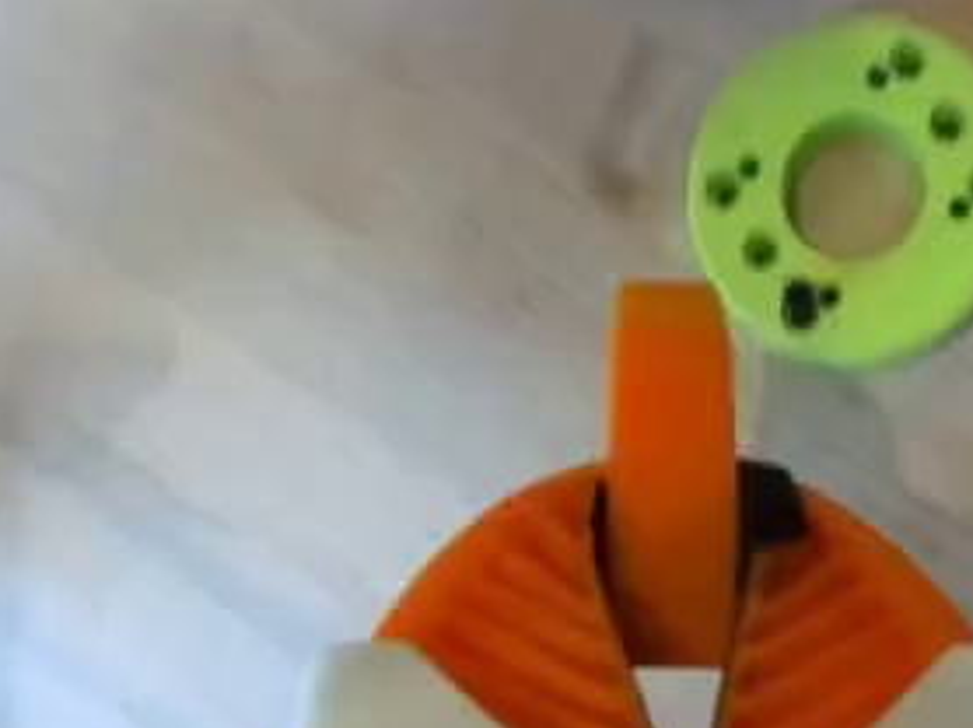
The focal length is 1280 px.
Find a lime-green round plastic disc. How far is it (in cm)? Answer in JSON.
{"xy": [866, 75], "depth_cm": 35.4}
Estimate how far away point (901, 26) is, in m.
0.352
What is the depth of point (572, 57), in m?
0.386
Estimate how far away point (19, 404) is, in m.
0.408
